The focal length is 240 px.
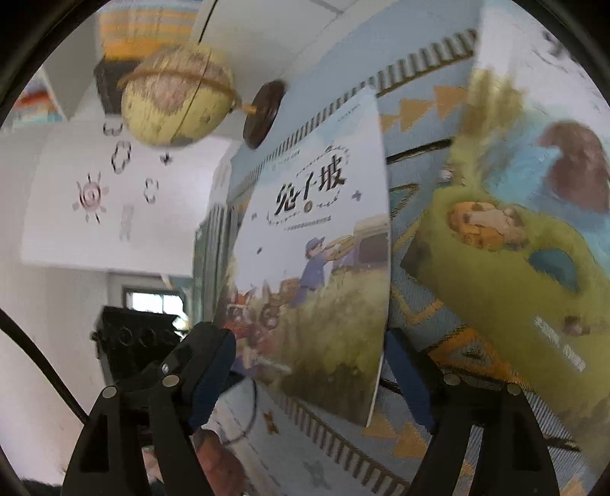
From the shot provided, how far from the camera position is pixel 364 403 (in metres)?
0.122

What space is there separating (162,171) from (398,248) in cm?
179.5

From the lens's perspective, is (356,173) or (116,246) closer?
(356,173)

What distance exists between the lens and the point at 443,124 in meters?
0.090

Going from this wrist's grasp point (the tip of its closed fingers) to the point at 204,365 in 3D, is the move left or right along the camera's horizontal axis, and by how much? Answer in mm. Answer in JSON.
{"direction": "left", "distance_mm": 40}

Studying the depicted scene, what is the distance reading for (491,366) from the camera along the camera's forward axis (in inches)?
2.67

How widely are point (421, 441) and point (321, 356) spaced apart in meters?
0.086

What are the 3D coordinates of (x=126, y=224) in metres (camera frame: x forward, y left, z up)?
(1.251, 1.257, 0.320)

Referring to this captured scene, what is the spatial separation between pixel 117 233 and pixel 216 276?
4.861 feet

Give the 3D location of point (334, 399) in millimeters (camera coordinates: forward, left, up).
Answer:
(139, -18, -86)

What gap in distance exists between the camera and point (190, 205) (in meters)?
1.498

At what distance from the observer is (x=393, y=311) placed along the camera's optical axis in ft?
0.384

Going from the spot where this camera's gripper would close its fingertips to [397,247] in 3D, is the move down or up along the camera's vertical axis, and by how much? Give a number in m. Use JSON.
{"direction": "up", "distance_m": 0.048}

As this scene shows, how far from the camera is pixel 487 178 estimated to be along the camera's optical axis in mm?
73

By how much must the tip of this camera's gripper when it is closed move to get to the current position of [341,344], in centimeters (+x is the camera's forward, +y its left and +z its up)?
(1.1, -2.0, -1.0)

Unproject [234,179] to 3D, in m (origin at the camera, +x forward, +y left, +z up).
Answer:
(0.452, 0.153, 0.192)

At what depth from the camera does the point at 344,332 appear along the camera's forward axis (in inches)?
5.53

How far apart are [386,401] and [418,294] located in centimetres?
6.3

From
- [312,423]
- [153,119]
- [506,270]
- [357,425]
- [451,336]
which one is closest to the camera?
[506,270]

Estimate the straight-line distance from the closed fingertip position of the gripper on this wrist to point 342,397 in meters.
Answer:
0.050

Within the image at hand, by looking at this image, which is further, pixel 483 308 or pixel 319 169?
pixel 319 169

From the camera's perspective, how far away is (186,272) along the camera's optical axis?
1.524m

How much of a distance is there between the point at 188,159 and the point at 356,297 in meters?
1.804

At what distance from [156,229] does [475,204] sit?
174.1 centimetres

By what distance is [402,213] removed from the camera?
116 mm

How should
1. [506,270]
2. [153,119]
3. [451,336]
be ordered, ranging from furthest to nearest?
[153,119] > [451,336] > [506,270]

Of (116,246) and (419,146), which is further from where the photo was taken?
(116,246)
